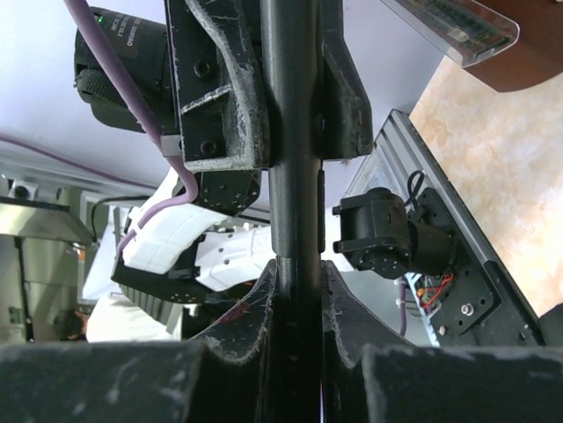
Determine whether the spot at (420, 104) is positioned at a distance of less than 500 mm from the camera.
no

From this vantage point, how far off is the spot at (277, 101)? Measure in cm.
9.0 cm

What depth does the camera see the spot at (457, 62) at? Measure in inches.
16.1 in

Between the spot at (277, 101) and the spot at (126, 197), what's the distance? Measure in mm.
710 mm

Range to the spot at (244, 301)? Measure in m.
0.101 m

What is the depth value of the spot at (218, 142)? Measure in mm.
145 mm

